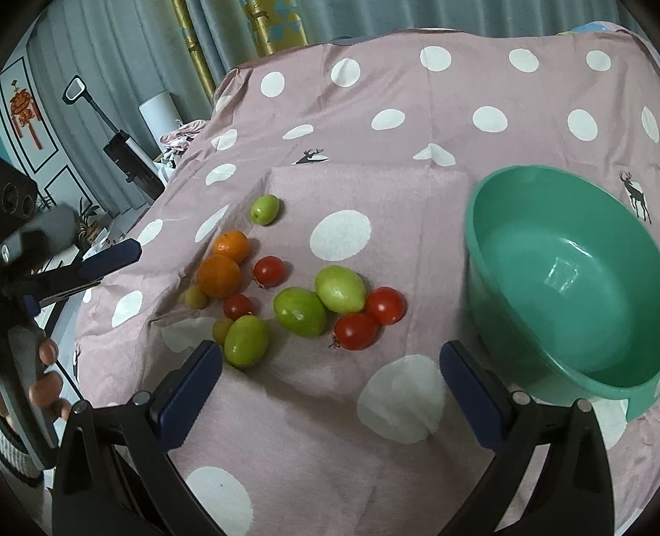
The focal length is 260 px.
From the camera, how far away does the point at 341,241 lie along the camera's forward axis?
27.3 cm

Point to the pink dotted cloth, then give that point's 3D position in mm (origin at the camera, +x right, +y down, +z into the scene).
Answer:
(418, 132), at (152, -236, 390)

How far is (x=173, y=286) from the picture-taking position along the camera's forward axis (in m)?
0.255

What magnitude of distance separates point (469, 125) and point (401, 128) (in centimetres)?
13.0

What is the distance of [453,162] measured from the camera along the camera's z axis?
31.1cm

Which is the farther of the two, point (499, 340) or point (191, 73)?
point (191, 73)

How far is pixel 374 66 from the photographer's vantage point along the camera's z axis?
428mm

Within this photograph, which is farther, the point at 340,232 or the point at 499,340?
the point at 340,232

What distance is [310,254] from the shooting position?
0.274 m

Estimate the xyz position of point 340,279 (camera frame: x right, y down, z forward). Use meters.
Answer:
(0.008, 0.009, 0.203)

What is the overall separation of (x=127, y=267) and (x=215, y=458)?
0.378 metres

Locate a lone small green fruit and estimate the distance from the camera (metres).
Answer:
(264, 209), 0.311 metres

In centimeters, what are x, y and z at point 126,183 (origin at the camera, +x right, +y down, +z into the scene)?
(-158.4, -65.7, 148.3)

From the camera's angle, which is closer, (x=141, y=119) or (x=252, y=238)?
(x=252, y=238)

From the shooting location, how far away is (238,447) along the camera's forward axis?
0.488 feet

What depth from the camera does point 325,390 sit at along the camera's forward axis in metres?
0.174

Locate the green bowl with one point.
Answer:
[566, 221]

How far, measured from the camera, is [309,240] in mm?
290

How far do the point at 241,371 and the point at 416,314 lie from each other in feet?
0.480

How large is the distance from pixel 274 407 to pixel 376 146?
0.397 metres
